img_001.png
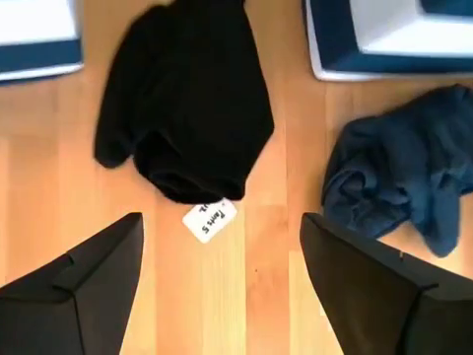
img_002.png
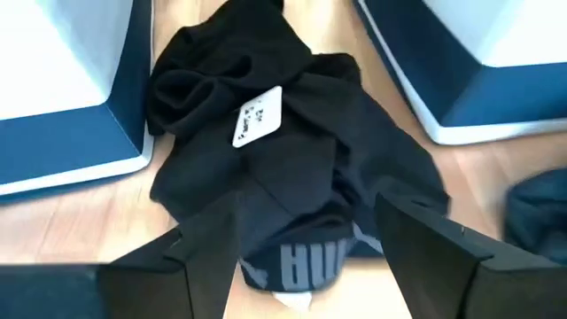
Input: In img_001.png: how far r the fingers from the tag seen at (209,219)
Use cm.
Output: 23.3 cm.
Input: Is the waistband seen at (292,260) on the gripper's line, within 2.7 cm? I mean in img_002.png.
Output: No.
